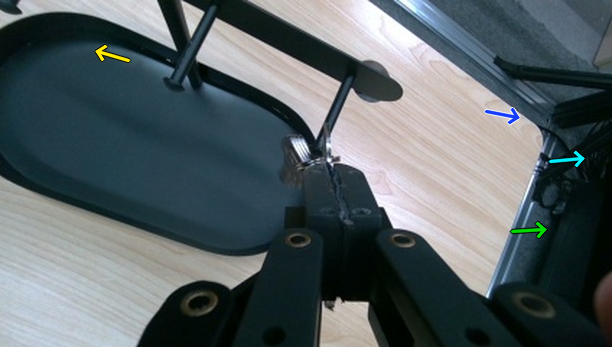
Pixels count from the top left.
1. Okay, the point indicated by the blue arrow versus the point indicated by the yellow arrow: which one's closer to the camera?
the point indicated by the yellow arrow
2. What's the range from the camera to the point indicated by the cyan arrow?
110.7 centimeters
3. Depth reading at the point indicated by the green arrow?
120.6 centimeters
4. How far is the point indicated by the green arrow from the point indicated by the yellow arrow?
148.8 centimeters
